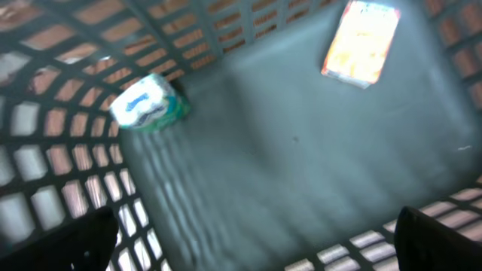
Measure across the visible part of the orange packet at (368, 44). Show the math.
Real size ≈ 5.4 cm
Edge pixels: (336, 34), (387, 51)
Size in pixels = √((387 - 336)² + (51 - 34)²) = 54 px
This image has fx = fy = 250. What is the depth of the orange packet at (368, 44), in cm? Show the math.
Depth = focal length × real size / size in pixels = 250 × 5.4 / 54 = 25.0 cm
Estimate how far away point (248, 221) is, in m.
0.273
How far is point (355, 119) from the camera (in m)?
0.268
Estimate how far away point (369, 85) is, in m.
0.267
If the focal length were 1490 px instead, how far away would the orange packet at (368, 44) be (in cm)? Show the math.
Depth = focal length × real size / size in pixels = 1490 × 5.4 / 54 = 149.0 cm
